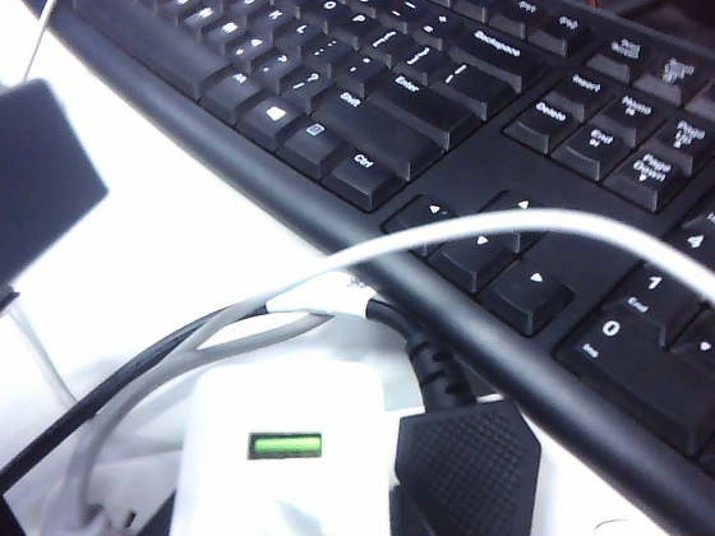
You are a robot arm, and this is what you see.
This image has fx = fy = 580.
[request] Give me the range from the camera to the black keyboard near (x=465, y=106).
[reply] 20.7 centimeters, roughly.
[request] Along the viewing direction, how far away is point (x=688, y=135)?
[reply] 18.7 centimeters, roughly.
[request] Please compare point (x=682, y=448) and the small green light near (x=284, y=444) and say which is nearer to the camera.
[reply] The small green light near (x=284, y=444) is closer to the camera.
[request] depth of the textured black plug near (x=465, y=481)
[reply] The camera is 13.7 centimeters from the textured black plug near (x=465, y=481).
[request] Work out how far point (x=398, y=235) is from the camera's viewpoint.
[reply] The camera is 17.8 centimeters from point (x=398, y=235).
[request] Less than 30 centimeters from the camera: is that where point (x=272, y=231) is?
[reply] Yes
